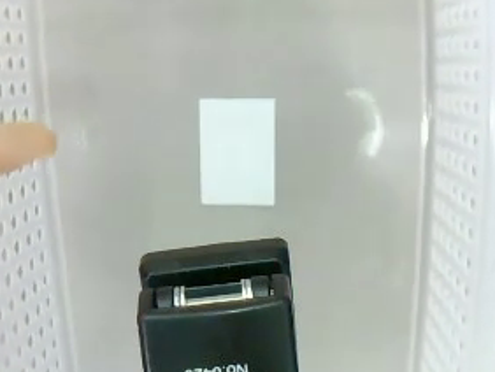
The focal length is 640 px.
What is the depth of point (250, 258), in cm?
12.3
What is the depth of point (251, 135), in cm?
29.4
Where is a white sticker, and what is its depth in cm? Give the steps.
Pixel: (237, 153)
Opposite edges: (236, 99), (236, 204)
Apparent size = 204 − 99 = 105 px
Actual size ≈ 5.0 cm
Distance from the camera = focal length × actual size / apparent size = 640 × 5.0 / 105 = 30.5 cm
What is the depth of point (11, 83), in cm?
27.7
